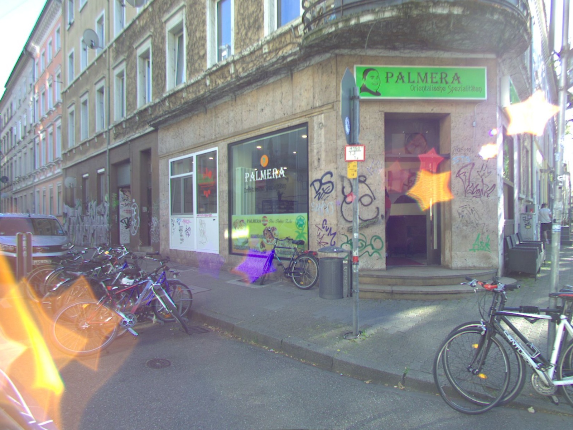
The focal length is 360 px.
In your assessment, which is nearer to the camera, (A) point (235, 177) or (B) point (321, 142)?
(B) point (321, 142)

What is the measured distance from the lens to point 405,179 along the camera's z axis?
10.6 m

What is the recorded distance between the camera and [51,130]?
79.5ft

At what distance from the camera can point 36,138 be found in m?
27.3

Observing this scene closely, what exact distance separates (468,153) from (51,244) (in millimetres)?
10357

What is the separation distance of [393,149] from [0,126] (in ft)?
171

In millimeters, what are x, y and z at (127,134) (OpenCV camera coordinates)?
(-6291, -3099, 14388)

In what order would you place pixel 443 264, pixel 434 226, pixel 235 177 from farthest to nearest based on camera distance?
pixel 235 177 > pixel 434 226 > pixel 443 264

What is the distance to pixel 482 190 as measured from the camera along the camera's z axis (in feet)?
21.6

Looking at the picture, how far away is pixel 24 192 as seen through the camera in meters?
31.9

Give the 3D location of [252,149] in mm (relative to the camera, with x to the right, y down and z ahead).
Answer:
(-888, -1674, 9406)

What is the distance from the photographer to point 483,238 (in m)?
6.59

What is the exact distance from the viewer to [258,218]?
8.40m

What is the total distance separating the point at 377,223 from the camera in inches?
257

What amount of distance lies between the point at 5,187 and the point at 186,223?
41876 mm

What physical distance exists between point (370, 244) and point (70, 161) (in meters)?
20.1

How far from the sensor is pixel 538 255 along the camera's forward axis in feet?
21.9

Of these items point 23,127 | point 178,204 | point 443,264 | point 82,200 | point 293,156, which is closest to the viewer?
point 443,264

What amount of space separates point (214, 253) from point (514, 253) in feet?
22.7

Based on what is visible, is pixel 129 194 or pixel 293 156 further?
pixel 129 194

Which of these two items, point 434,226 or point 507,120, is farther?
point 434,226

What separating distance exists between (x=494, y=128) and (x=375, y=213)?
2.78 m

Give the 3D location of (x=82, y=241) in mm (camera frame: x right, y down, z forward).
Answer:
(-10532, 1325, 18884)
